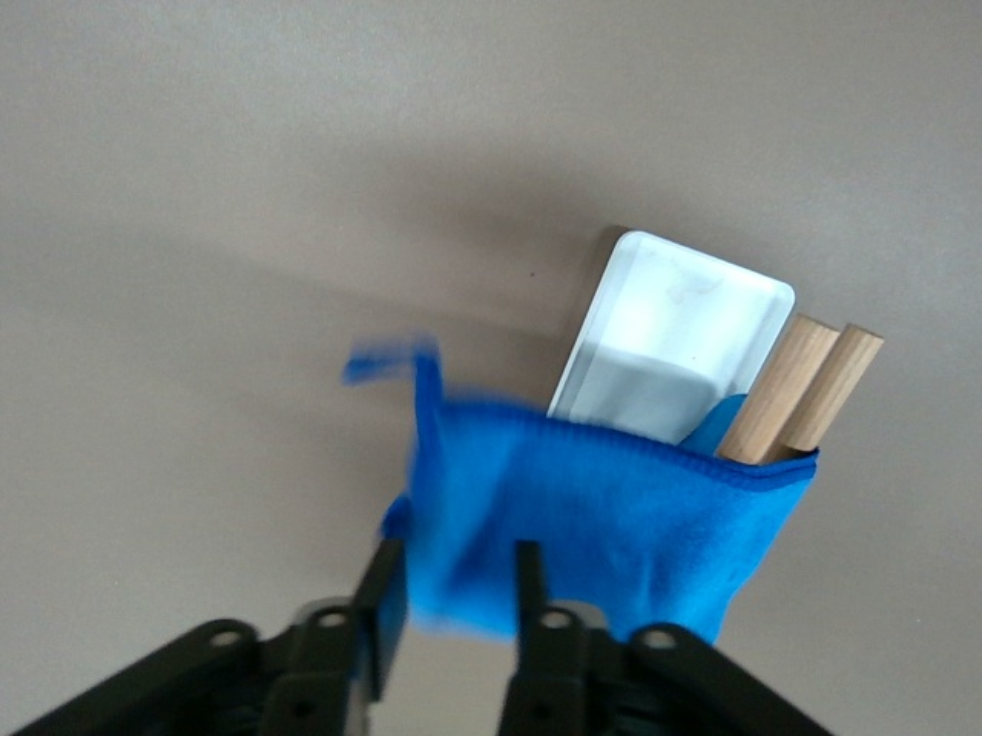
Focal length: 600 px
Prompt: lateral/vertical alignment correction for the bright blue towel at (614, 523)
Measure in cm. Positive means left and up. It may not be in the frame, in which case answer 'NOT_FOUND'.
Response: [-4.9, 1.0]

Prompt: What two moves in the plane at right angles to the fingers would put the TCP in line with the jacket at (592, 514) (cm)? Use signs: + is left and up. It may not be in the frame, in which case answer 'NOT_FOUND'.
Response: NOT_FOUND

